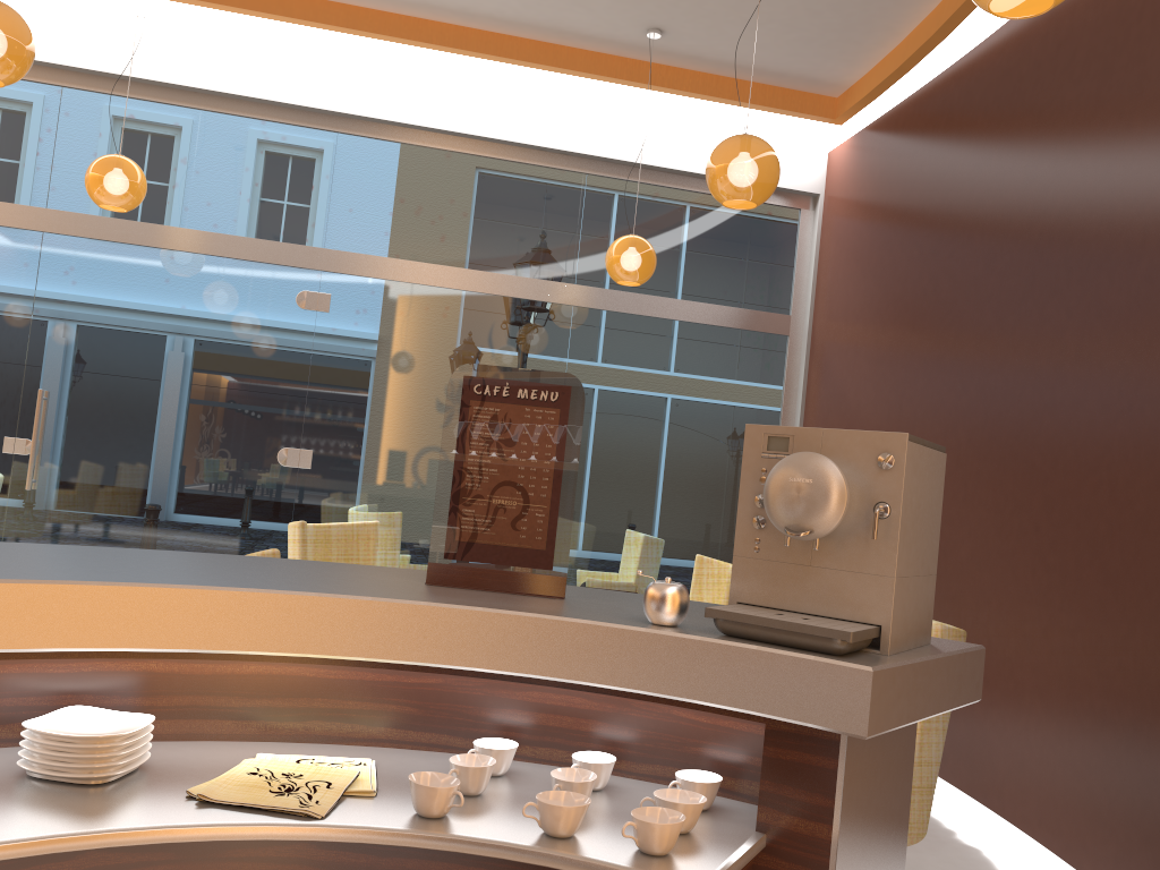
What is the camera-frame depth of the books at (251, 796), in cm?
147.5
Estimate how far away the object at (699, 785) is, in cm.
159.0
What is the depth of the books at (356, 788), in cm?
155.5
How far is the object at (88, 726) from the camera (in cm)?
147.0
